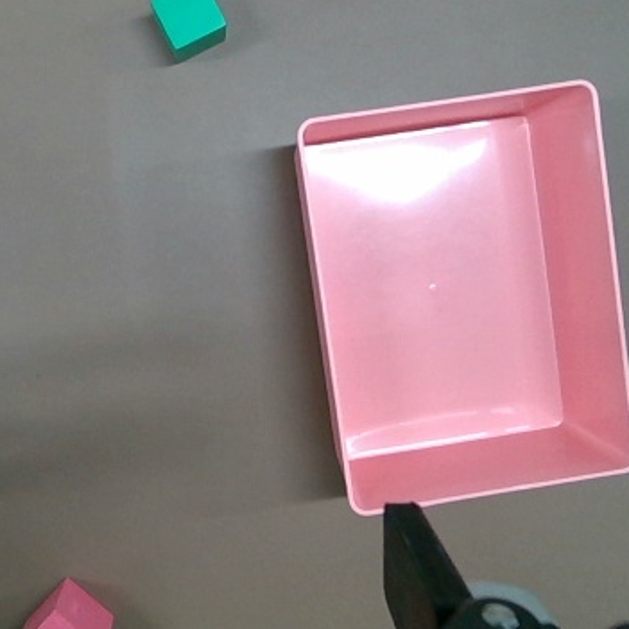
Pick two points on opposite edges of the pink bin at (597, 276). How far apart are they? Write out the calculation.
Real span ≈ 32.8 cm
Edge pixels: (442, 102), (498, 494)
Apparent span = √((498 − 442)² + (494 − 102)²) = 396 px
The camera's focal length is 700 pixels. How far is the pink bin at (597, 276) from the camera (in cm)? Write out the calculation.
Depth = focal length × real span ÷ apparent span = 700 × 32.8 ÷ 396 = 58.0 cm
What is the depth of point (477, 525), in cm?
66.5
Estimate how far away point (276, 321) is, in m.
0.649
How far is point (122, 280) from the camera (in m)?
0.644
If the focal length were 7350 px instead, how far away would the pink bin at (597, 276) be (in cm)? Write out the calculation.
Depth = focal length × real span ÷ apparent span = 7350 × 32.8 ÷ 396 = 608.8 cm
